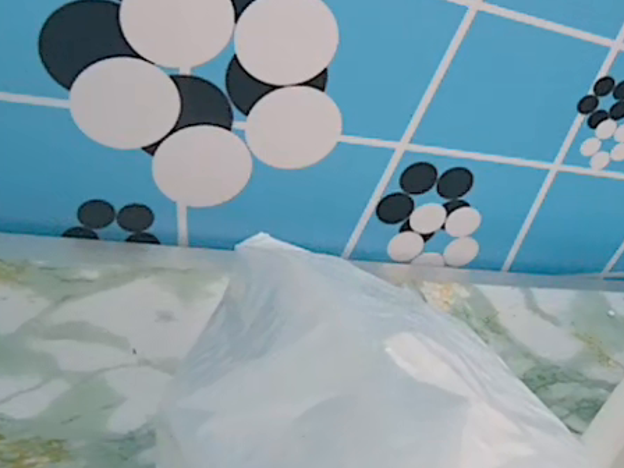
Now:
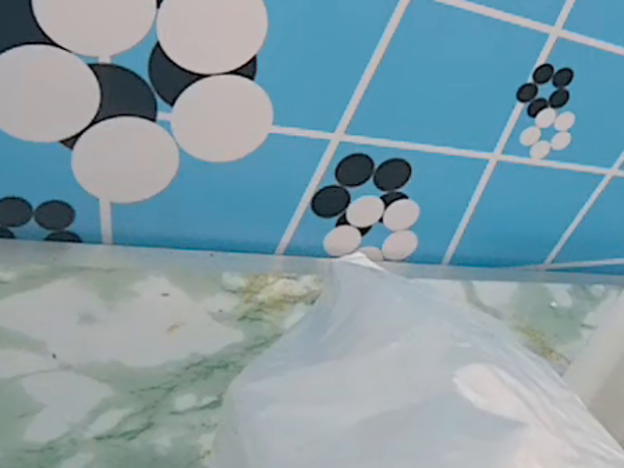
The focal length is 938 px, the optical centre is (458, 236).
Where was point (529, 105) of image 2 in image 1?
[590, 116]
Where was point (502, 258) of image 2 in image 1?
[561, 266]
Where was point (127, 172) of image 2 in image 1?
[203, 177]
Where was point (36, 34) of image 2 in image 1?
[123, 47]
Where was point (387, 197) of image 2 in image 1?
[450, 204]
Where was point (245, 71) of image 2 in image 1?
[316, 83]
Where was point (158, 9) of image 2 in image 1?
[235, 23]
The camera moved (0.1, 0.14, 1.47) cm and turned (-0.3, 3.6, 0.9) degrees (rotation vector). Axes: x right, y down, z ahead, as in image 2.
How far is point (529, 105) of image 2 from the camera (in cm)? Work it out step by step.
Same point in image 1: (590, 116)
Lens distortion: small, but non-square pixels can throw off triangulation
Estimated depth ≈ 58.7 cm
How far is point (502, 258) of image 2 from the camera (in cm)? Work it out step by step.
Same point in image 1: (561, 266)
Lens distortion: small
Corrected for the turn = (561, 266) rotated by (0.3, -3.6, -0.9) degrees = (502, 260)
Disparity in y = 260 - 258 = 2 px, too small to triangulate
Estimated depth ≈ 67.5 cm
